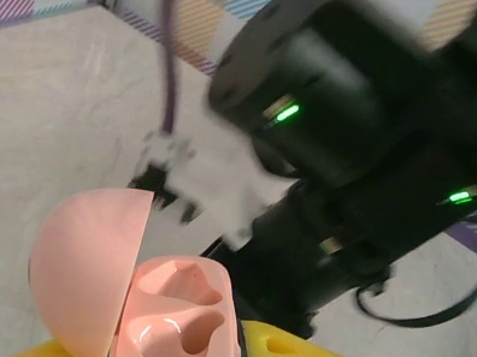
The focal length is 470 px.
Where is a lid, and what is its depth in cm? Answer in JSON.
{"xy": [89, 238], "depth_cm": 7.1}
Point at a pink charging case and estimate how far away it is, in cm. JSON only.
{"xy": [157, 322], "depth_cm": 7.8}
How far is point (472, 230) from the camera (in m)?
0.675
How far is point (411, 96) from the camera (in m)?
0.170
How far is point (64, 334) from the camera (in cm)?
6.7
